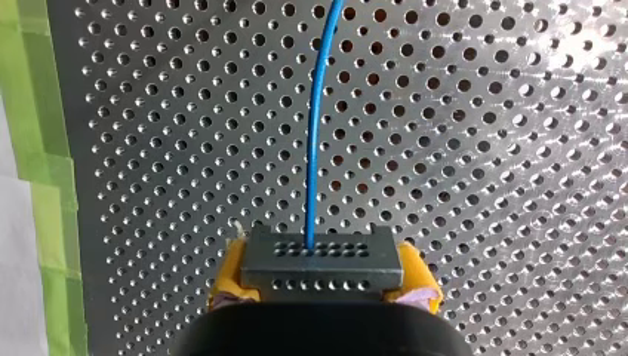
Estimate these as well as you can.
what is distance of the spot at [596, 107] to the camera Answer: 11.5 in
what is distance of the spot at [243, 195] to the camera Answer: 13.7 in
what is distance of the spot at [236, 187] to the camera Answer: 13.7 in
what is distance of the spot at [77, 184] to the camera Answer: 14.4 in
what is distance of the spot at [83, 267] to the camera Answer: 15.6 in
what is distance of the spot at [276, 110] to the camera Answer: 12.6 in
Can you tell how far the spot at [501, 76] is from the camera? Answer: 11.5 in
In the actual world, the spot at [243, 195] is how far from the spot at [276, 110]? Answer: 2.9 in
